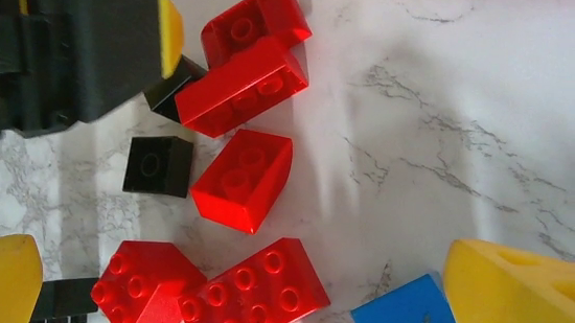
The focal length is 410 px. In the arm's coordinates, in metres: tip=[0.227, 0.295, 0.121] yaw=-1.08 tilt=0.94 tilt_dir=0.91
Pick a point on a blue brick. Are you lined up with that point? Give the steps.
Blue brick: pixel (408, 317)
Spot straight below the gripper: (364, 267)
Gap right in the picture ~ 0.021 m
Gap up in the picture ~ -0.017 m
Picture right, in the arm's axes = (cos(yaw), sin(yaw)) = (cos(-1.08), sin(-1.08)) = (0.471, -0.882)
Picture up, in the arm's axes = (-sin(yaw), cos(yaw)) = (0.882, 0.471)
Move = gap right * picture right + gap up * picture up = 0.021 * (0.471, -0.882) + (-0.017) * (0.882, 0.471) = (-0.005, -0.027) m
New position = tip + move = (0.227, 0.295) + (-0.005, -0.027) = (0.222, 0.268) m
Distance to move = sqrt((-0.005)**2 + (-0.027)**2) = 0.027 m
Lined up (within 0.02 m)? 0.027 >= 0.02, so no
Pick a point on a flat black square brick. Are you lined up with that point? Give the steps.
Flat black square brick: pixel (159, 165)
Spot straight below the gripper: (364, 267)
Gap right in the picture ~ -0.100 m
Gap up in the picture ~ 0.052 m
Picture right, in the arm's axes = (cos(yaw), sin(yaw)) = (cos(-1.08), sin(-1.08)) = (0.471, -0.882)
Picture up, in the arm's axes = (-sin(yaw), cos(yaw)) = (0.882, 0.471)
Move = gap right * picture right + gap up * picture up = -0.100 * (0.471, -0.882) + 0.052 * (0.882, 0.471) = (-0.001, 0.113) m
New position = tip + move = (0.227, 0.295) + (-0.001, 0.113) = (0.226, 0.408) m
Distance to move = sqrt((-0.001)**2 + 0.113**2) = 0.113 m
Lined up (within 0.02 m)? 0.113 >= 0.02, so no
